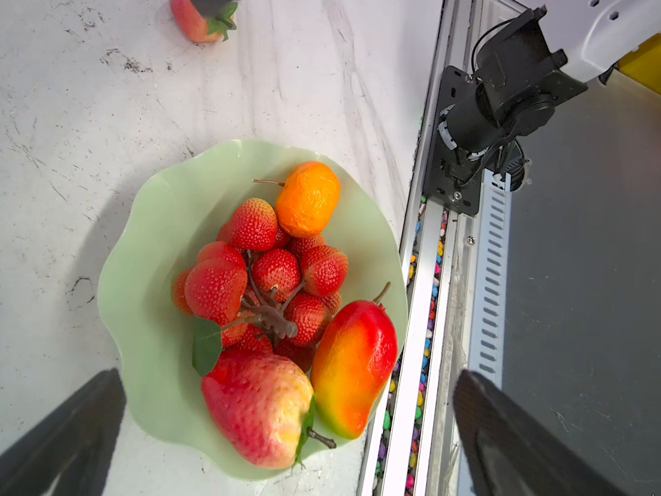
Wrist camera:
Exercise: find the lateral displacement from the fingertips to the red-yellow-green plastic mango seen at column 355, row 368.
(A) right: 4.3 centimetres (B) left: 4.3 centimetres
A

Does the round plastic orange seen at column 307, row 199 lie on the left-hand or right-hand side of the gripper?
(A) left (B) right
B

Given the gripper's current pointing direction, how far ahead of the fingertips is the round plastic orange seen at column 307, row 199?
(A) 33.7 centimetres (B) 16.8 centimetres (C) 136.2 centimetres (D) 67.8 centimetres
B

